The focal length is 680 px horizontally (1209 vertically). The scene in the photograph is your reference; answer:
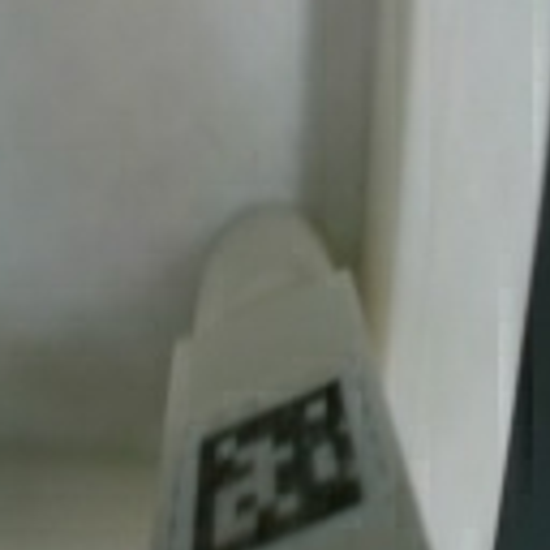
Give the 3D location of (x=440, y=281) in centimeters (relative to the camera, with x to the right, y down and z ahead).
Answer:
(3.0, 0.1, 12.2)

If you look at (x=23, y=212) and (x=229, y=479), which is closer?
(x=229, y=479)

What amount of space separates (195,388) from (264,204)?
0.153ft

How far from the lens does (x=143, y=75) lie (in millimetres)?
136

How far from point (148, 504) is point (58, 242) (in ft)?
0.114

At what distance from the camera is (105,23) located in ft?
0.440

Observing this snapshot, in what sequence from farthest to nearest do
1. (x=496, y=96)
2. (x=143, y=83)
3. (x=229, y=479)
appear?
1. (x=143, y=83)
2. (x=496, y=96)
3. (x=229, y=479)

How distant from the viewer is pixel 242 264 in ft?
0.434

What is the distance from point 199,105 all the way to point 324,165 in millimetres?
27

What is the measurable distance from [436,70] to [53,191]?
76 mm

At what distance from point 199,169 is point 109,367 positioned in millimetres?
30

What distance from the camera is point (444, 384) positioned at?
126 millimetres

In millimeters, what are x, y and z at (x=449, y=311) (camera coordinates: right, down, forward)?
(32, 4, 123)

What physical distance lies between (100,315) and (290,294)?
4.9 centimetres

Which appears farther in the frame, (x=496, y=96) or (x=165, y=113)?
(x=165, y=113)

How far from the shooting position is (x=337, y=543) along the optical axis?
0.072 meters

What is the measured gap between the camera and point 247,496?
8.1cm

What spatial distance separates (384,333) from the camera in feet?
0.411

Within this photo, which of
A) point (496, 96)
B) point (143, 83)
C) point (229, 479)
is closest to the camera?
point (229, 479)

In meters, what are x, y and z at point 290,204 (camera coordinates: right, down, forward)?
(0.003, -0.008, 0.144)

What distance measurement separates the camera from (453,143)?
117mm

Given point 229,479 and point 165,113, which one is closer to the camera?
point 229,479

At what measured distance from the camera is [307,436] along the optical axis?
0.086 metres
